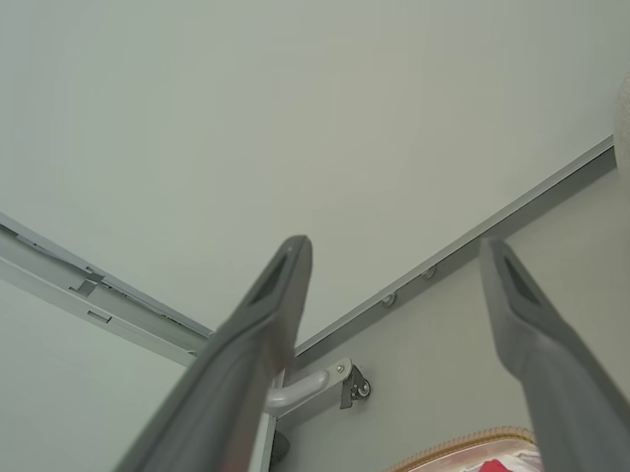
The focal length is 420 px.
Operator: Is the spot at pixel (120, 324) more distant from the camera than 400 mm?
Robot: yes
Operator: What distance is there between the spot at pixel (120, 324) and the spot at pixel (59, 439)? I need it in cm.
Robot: about 19.3 cm
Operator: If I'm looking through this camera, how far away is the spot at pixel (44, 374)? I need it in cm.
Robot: about 65.1 cm
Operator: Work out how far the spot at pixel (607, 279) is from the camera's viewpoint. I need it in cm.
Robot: about 53.7 cm
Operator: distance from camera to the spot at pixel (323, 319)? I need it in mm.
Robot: about 879 mm
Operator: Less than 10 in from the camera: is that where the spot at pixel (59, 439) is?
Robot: no
